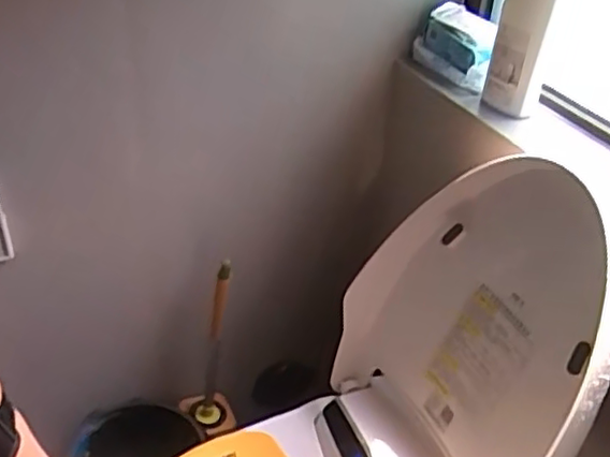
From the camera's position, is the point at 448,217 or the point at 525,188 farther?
the point at 448,217

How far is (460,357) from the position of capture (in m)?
0.952

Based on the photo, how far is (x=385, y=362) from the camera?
1.076 metres

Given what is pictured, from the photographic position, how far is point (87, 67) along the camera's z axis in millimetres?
937

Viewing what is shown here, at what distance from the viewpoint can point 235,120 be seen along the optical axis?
1.244 meters

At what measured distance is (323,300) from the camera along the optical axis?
4.703 ft

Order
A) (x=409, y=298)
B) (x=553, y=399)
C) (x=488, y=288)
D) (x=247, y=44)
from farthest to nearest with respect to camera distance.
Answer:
(x=247, y=44)
(x=409, y=298)
(x=488, y=288)
(x=553, y=399)

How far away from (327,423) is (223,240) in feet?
1.862

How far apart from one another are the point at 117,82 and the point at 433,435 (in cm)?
67.1

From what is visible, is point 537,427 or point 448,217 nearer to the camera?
point 537,427

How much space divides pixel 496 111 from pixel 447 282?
0.250 m

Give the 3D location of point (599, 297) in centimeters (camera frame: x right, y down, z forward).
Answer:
(32.0, 7.5, 75.8)

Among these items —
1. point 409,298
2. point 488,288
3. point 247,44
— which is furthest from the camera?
point 247,44

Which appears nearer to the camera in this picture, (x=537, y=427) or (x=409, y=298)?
(x=537, y=427)

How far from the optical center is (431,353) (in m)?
1.008

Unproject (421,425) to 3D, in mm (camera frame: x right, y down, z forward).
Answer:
(168, 285, 1000)

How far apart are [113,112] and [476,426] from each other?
669 millimetres

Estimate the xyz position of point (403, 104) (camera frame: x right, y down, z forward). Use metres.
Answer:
(0.164, -0.208, 1.158)

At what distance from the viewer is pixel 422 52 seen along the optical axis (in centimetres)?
107.1

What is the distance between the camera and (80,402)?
1298mm

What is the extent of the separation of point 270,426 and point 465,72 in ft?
2.072

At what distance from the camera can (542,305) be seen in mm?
845

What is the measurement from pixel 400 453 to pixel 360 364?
15.5 cm
